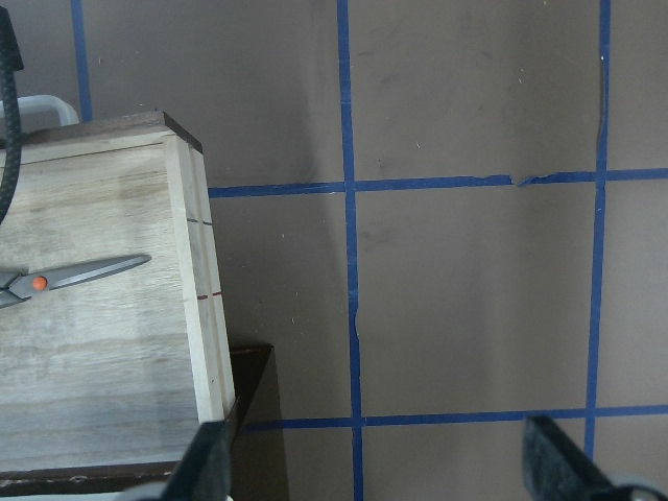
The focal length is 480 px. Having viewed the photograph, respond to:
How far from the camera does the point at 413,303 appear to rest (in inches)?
18.82

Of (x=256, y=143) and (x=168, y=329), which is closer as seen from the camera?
(x=168, y=329)

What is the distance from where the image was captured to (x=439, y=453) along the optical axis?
501 millimetres

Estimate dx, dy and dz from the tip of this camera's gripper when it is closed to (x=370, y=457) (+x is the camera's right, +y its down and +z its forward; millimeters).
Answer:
(24, 155, 342)

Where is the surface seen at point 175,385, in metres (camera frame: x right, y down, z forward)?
(-0.119, 0.099, 0.361)

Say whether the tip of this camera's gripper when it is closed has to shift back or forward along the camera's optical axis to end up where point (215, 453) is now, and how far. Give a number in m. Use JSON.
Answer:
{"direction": "back", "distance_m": 0.030}

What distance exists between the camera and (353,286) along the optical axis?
0.476 metres

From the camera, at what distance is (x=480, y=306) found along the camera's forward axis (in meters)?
0.478

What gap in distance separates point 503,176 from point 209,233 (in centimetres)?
27.7

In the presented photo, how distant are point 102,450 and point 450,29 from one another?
45.4 cm

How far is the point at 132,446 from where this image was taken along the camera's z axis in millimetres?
361

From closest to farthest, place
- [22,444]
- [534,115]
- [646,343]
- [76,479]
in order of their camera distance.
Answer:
[76,479] < [22,444] < [534,115] < [646,343]

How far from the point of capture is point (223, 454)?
0.140m

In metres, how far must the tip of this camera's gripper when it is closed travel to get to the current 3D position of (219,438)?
0.052

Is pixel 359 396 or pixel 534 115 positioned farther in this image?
pixel 359 396

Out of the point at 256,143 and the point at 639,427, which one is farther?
the point at 639,427

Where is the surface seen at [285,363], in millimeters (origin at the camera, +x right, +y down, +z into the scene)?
(-50, 112, 488)

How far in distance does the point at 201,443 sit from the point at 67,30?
456 millimetres

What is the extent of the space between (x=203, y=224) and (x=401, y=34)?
253 millimetres

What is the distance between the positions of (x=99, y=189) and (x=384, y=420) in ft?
1.123

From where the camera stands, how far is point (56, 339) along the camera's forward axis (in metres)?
0.362

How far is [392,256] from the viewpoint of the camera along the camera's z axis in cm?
47.1

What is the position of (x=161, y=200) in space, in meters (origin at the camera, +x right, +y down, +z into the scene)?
(-0.130, -0.038, 0.363)

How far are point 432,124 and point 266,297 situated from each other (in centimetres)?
23.0

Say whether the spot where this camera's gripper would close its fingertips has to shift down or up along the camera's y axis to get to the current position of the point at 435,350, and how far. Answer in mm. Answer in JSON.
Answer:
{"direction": "down", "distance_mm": 40}

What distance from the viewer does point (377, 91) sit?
449mm

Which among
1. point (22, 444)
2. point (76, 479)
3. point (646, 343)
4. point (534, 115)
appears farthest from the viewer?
point (646, 343)
